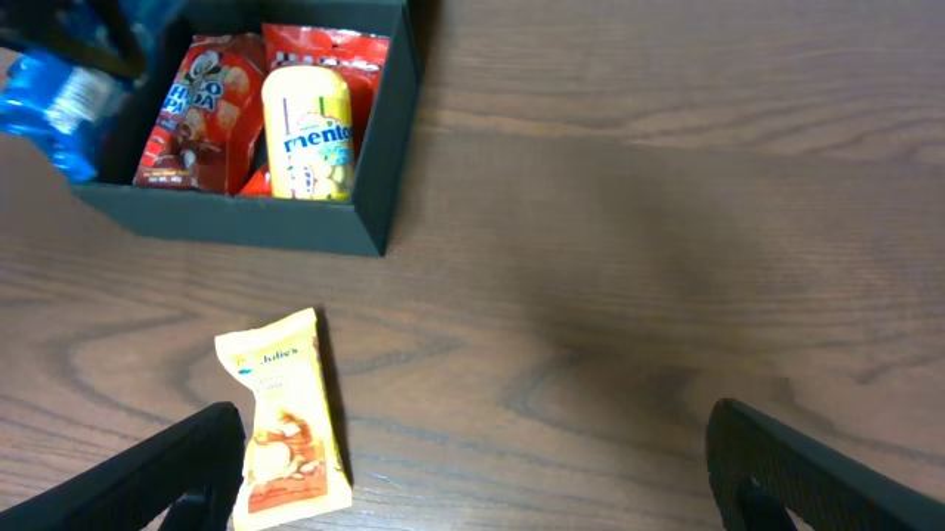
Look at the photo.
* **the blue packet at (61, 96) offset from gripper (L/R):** left by 20.9 cm
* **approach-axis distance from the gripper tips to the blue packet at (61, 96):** 18.3 cm
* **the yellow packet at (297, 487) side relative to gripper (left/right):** left
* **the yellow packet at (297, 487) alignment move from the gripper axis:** left by 10.2 cm and down by 16.7 cm
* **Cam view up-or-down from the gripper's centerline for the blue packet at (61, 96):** up
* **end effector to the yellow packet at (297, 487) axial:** 12.9 cm
